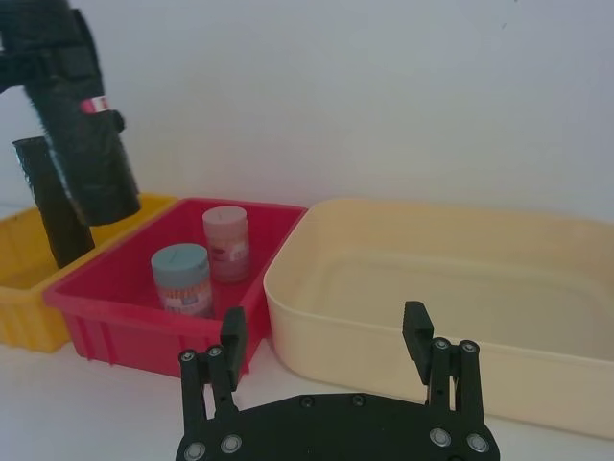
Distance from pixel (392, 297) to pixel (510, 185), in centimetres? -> ~18.4 centimetres
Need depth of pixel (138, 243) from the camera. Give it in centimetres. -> ~40.1 centimetres
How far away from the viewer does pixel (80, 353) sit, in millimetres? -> ~342 millimetres
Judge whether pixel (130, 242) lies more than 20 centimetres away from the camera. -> yes
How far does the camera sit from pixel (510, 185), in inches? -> ~16.5 inches
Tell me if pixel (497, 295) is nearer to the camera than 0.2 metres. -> no
